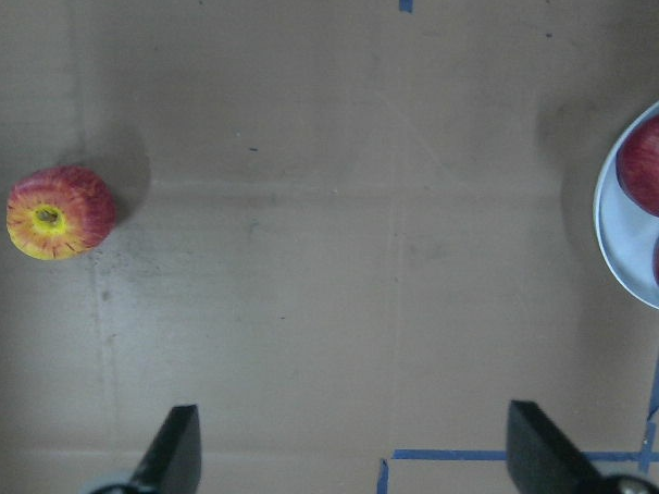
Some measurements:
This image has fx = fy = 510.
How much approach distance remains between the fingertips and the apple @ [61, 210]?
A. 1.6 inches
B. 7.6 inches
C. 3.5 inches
B
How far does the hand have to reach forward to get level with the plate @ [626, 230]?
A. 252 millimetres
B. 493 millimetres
A
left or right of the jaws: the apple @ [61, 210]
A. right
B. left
B
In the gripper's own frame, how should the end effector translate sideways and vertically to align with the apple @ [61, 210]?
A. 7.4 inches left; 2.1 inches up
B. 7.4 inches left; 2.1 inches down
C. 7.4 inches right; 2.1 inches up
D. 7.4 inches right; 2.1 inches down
A
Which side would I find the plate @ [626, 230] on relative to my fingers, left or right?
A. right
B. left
A
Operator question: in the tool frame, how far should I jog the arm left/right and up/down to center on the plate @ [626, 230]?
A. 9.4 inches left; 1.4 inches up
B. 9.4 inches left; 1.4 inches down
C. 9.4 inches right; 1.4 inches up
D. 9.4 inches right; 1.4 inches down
C
